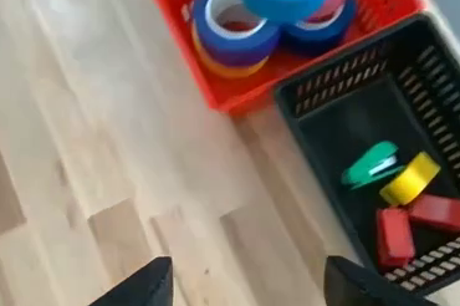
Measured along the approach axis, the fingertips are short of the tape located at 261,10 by 7.5 inches.
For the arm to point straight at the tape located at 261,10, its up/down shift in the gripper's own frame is 3.2 inches up.
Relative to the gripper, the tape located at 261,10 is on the right.
